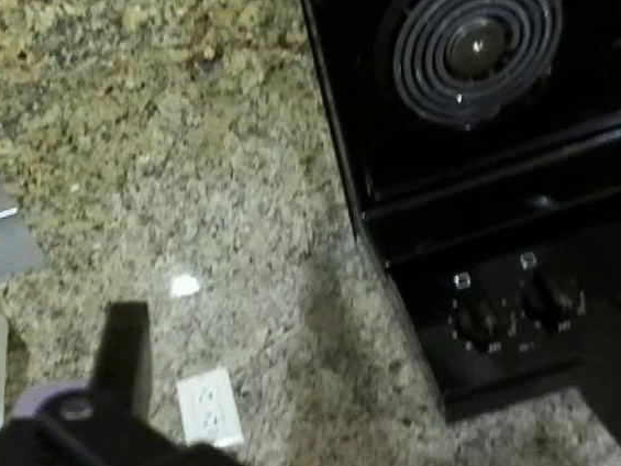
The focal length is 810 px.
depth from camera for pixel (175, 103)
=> 91.7cm
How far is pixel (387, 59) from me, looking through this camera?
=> 90.1cm
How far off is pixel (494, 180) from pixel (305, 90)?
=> 27.7cm
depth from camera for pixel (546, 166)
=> 105.3cm
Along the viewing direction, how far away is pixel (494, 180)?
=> 105.4cm
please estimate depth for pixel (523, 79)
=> 97.3cm
